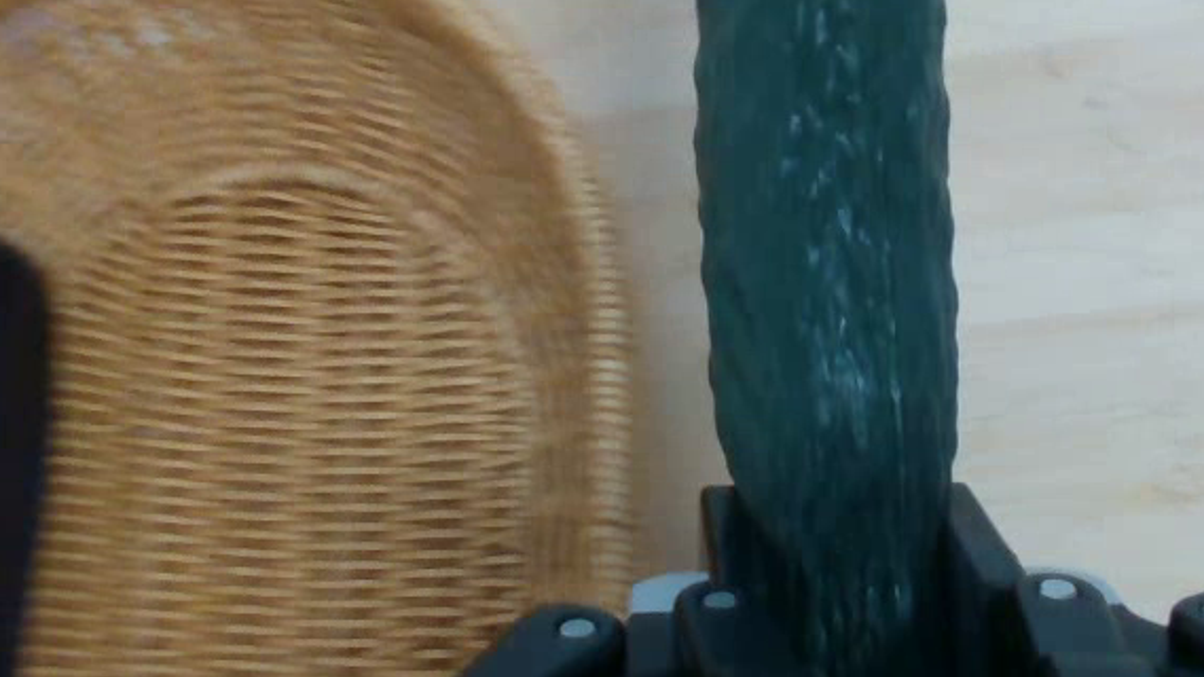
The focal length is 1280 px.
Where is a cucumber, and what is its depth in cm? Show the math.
Position in the image: (828, 286)
Endpoints: (709, 334), (955, 325)
Apparent size = √((955 − 709)² + (334 − 325)²) = 246 px
Actual size ≈ 3.4 cm
Distance from the camera = focal length × actual size / apparent size = 1280 × 3.4 / 246 = 17.7 cm
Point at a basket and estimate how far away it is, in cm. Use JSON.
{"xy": [318, 458], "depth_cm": 34.5}
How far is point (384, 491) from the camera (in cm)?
34.0
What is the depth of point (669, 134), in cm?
34.7
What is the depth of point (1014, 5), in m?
0.333
